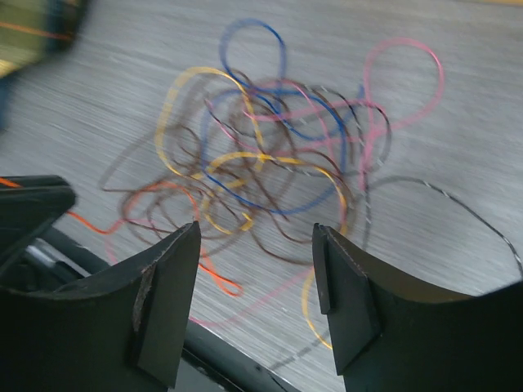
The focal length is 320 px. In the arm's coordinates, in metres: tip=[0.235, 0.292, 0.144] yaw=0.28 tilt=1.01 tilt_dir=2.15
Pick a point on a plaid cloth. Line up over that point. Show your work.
Plaid cloth: pixel (37, 28)
Spot straight below the gripper: (324, 227)
Error right in the image ≈ -0.293 m
Error up in the image ≈ 0.209 m
Image right, in the arm's axes = (cos(yaw), sin(yaw)) = (cos(0.28), sin(0.28)) = (0.961, 0.276)
Image up, in the arm's axes = (-sin(yaw), cos(yaw)) = (-0.276, 0.961)
Move = error right × image right + error up × image up = -0.293 × (0.961, 0.276) + 0.209 × (-0.276, 0.961) = (-0.339, 0.120) m
Goal = tip + move = (0.235, 0.292) + (-0.339, 0.120) = (-0.104, 0.412) m
Length of the move = √((-0.339)² + 0.120²) = 0.360 m
Already lined up (within 0.02 m)? 0.360 ≥ 0.02, so no
